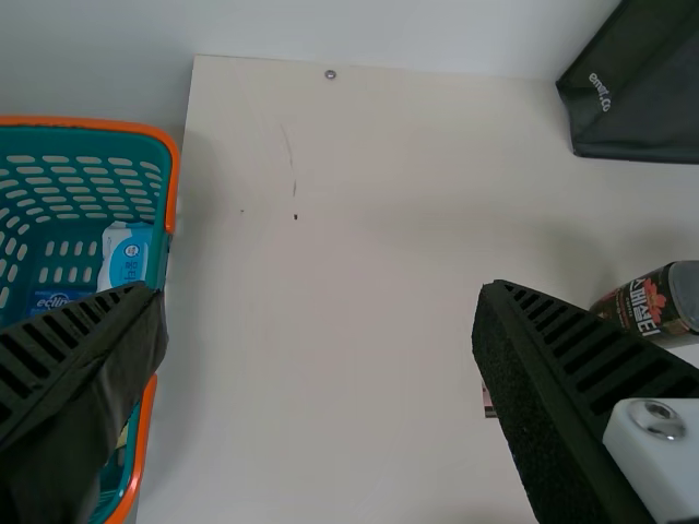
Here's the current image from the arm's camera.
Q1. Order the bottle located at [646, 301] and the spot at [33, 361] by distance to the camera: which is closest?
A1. The spot at [33, 361]

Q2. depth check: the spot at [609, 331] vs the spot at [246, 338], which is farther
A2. The spot at [246, 338]

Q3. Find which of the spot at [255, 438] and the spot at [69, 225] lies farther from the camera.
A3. The spot at [69, 225]

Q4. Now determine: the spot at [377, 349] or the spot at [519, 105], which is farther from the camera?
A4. The spot at [519, 105]

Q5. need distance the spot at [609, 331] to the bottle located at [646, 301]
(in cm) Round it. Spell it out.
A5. Thirty-six centimetres

